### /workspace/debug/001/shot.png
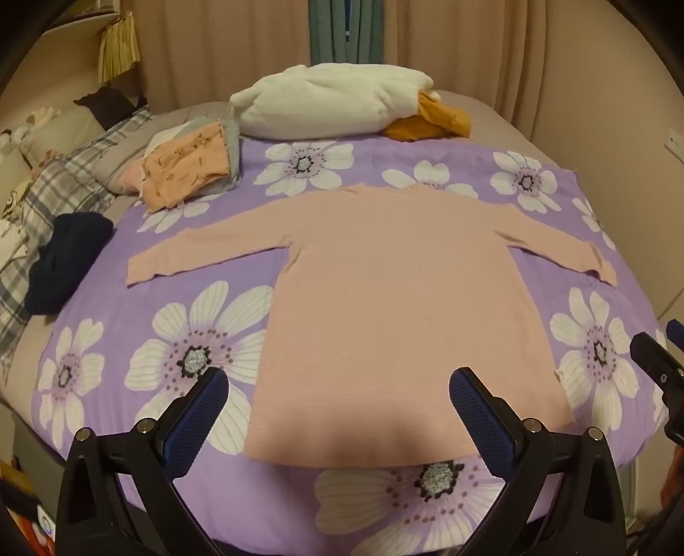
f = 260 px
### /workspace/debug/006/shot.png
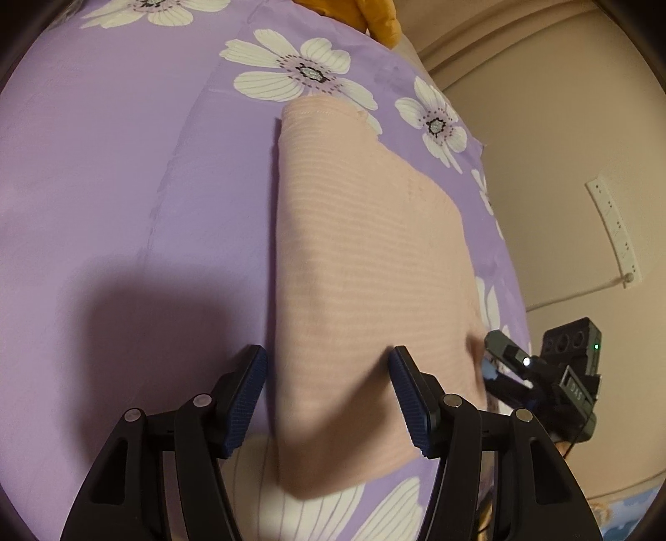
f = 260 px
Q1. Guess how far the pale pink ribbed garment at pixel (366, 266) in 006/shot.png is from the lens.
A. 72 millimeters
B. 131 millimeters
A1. B. 131 millimeters

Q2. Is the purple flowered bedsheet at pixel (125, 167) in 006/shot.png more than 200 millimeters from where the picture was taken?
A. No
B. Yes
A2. A. No

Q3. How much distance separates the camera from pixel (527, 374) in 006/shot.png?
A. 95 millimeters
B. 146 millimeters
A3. B. 146 millimeters

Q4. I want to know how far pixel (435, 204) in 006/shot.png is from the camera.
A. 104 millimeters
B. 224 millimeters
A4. B. 224 millimeters

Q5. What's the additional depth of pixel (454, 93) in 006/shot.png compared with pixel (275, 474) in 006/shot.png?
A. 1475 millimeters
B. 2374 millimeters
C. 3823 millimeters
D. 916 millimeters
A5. D. 916 millimeters

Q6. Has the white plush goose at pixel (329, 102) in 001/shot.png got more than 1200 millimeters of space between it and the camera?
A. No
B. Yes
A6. A. No

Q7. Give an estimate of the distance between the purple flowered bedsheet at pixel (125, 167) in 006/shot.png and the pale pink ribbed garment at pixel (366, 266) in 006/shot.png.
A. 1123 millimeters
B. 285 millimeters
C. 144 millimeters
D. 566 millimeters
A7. C. 144 millimeters

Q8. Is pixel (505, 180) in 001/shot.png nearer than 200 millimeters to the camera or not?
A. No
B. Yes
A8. A. No

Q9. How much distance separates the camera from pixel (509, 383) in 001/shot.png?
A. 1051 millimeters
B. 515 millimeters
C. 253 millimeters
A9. C. 253 millimeters

